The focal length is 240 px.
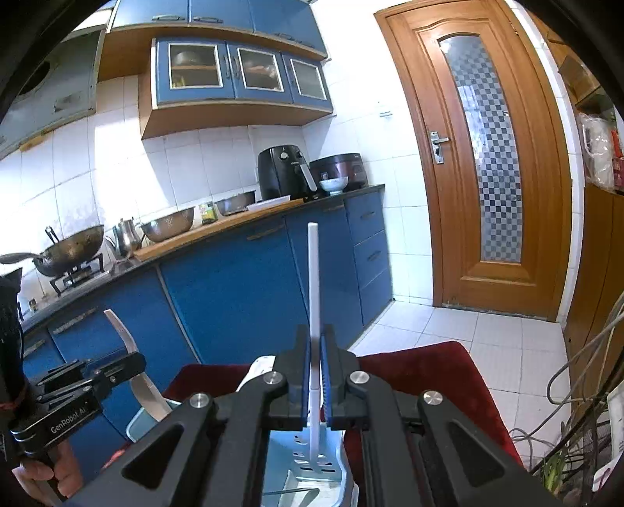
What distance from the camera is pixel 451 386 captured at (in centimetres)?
27.4

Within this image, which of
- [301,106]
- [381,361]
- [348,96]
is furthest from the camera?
[348,96]

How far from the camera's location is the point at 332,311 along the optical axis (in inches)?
43.51

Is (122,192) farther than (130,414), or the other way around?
(122,192)

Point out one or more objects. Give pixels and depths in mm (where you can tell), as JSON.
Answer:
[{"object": "fork", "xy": [123, 335], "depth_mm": 156}, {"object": "box", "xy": [142, 423], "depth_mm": 153}, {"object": "thin white stick-like utensil", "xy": [313, 273]}]

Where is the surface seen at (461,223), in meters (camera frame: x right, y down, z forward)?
(0.817, -0.262, 1.114)

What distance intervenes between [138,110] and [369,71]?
1.30m

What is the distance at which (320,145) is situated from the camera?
1.50m

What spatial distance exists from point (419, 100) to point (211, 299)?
1377 millimetres

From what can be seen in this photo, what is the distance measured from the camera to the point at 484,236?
1.05 metres

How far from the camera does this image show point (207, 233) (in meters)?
0.62

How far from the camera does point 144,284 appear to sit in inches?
20.07

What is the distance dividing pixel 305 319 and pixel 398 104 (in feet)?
4.13

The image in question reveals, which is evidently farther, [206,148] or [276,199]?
[206,148]

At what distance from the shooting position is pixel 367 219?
4.163 feet

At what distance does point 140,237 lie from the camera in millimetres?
799

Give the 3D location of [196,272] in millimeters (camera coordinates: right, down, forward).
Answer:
(-328, 5, 623)

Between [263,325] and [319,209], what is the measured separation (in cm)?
51.6
